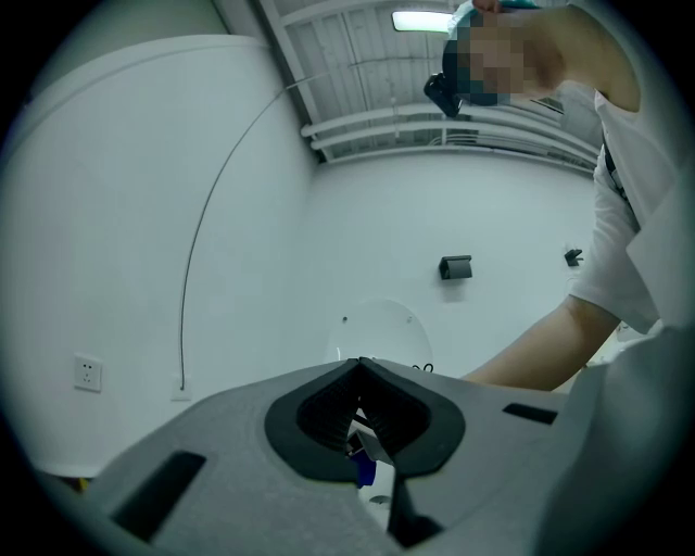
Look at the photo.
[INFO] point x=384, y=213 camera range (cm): 120.1
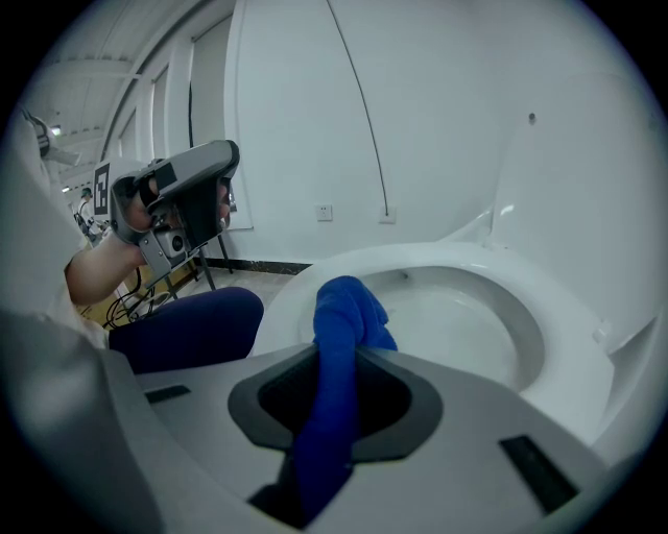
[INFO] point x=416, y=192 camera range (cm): 68.9
